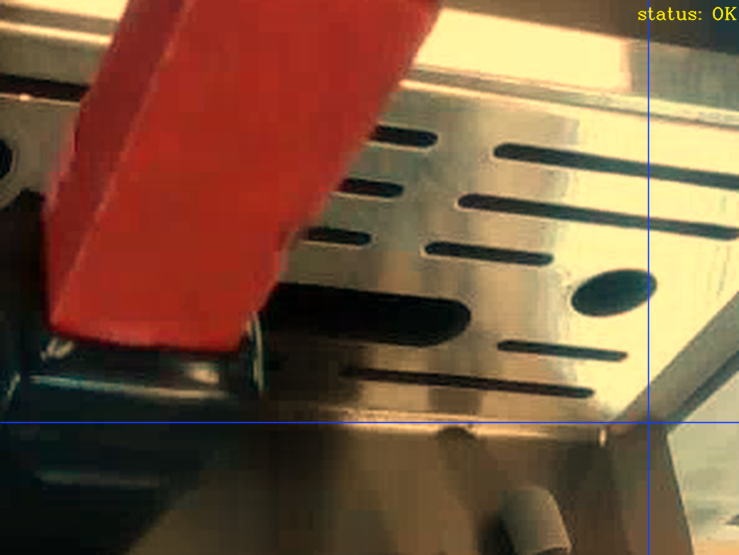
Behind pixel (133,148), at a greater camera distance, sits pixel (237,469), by twenty-one centimetres.
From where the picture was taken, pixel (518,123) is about twenty-eight centimetres away.
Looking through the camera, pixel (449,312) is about thirty-four centimetres away.
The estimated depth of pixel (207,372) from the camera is sixteen centimetres.
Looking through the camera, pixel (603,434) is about thirty-eight centimetres away.
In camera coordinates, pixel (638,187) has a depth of thirty-one centimetres.
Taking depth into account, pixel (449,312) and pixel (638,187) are six centimetres apart.
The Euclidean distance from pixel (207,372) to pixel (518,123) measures fourteen centimetres.
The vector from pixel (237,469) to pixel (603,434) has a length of ten centimetres.
